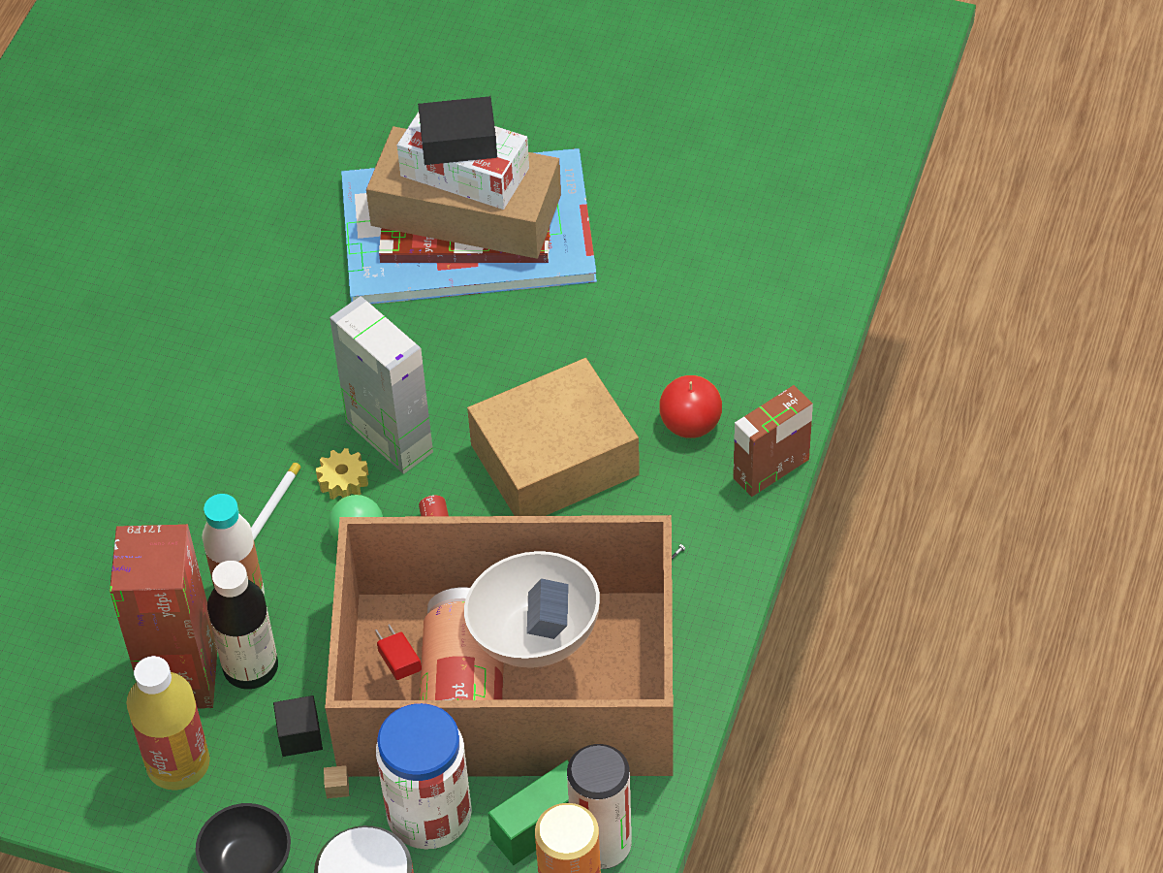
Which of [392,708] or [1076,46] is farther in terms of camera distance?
[1076,46]

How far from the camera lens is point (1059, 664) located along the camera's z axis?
3.352 m

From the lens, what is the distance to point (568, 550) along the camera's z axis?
2.557 m

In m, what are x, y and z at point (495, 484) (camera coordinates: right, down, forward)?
(-0.083, 0.046, 2.692)

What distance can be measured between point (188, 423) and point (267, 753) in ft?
1.269

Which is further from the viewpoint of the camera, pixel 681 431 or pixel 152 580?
pixel 681 431

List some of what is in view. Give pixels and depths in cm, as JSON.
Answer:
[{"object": "box", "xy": [382, 384], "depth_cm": 260.8}, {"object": "can", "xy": [604, 797], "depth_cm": 234.2}]

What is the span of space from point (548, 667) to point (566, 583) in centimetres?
9.0

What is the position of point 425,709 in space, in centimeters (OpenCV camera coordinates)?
(-13.3, 23.3, 239.2)

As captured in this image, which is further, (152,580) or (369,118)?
(369,118)

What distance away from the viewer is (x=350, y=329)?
260.2 centimetres

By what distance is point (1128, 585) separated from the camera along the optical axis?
3416 millimetres

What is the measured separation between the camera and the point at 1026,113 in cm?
388.2

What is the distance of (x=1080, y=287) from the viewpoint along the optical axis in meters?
3.695

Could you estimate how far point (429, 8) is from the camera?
10.102 feet

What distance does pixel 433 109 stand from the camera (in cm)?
275.9

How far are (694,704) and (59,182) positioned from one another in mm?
918

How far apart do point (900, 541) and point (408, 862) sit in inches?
47.34
